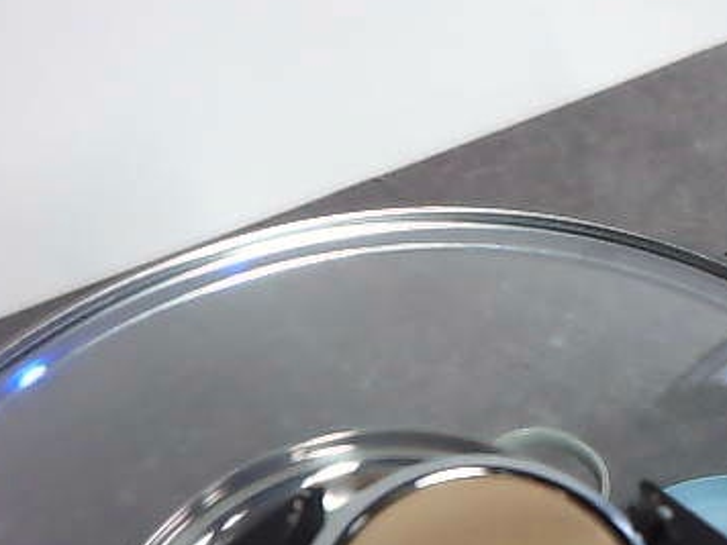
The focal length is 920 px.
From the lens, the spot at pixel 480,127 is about 964 mm away.
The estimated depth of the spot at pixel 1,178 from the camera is 731 mm.
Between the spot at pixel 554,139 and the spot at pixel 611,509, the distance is 878 mm.
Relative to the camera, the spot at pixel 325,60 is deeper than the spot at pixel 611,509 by 721 mm.
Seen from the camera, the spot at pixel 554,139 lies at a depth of 950 mm.
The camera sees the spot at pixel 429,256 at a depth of 216 mm.
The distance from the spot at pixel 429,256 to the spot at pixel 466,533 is 120 mm.
